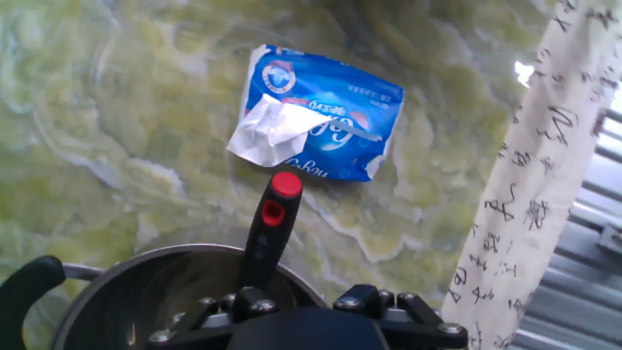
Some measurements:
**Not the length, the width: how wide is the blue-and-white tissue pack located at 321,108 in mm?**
141

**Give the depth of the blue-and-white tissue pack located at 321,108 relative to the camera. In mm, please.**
402

